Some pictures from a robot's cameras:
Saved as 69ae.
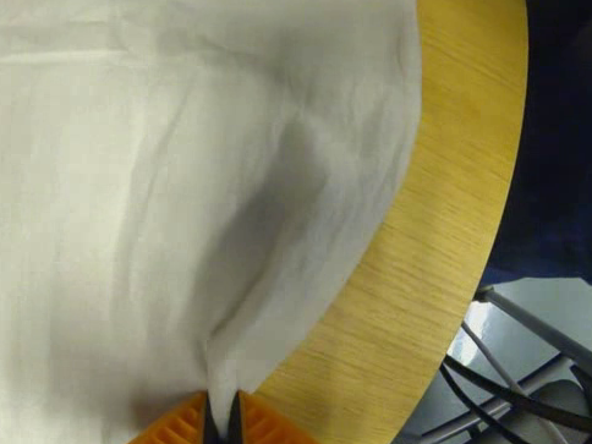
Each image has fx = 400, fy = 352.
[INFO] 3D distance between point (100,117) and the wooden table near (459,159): 13.0 centimeters
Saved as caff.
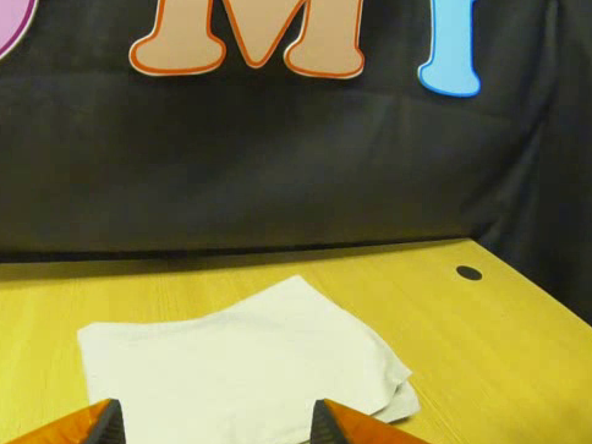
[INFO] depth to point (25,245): 44.1 centimeters
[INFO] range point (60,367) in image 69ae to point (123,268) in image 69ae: 5.2 centimeters
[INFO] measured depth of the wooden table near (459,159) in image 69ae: 13.5 centimeters
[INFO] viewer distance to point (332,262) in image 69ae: 12.8 centimeters
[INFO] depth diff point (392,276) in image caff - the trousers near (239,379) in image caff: 26.8 centimeters
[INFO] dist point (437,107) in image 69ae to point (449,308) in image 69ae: 8.3 centimeters
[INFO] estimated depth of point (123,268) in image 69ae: 12.0 centimeters
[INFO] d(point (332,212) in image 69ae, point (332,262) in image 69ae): 1.9 centimeters
